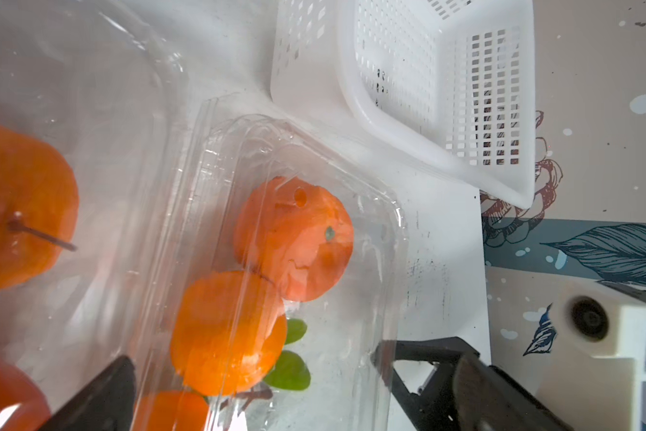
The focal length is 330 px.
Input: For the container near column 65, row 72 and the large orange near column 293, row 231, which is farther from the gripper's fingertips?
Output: the container
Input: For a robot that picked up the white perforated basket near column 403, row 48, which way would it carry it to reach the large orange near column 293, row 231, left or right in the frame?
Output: left
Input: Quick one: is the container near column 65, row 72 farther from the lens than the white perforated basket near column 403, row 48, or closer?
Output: closer
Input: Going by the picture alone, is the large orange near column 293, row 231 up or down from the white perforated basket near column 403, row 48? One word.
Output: down
